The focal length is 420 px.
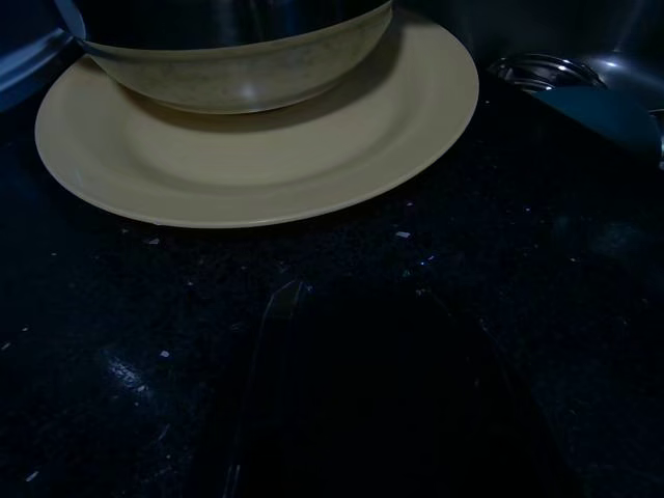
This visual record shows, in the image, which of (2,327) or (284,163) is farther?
(284,163)

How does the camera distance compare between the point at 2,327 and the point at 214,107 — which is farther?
the point at 214,107

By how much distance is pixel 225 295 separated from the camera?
0.15 m

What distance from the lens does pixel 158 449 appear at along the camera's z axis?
4.47 inches

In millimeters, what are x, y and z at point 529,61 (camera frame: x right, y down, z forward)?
(231, -219, 508)

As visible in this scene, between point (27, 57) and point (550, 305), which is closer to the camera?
point (550, 305)

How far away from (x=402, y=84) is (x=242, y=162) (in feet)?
0.32

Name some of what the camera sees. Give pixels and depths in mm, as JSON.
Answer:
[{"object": "plate", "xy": [260, 156], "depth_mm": 193}]

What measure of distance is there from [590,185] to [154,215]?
0.572 feet

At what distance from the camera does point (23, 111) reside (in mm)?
232

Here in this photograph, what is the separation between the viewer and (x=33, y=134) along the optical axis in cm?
21.7

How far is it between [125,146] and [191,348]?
112 millimetres

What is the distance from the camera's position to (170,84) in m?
0.17

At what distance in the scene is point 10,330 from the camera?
141mm

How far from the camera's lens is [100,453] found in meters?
0.11

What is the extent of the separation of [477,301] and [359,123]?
10.8 centimetres

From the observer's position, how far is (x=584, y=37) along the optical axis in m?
0.52

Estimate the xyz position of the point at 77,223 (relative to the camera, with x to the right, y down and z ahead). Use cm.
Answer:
(-10.7, -0.8, 17.4)
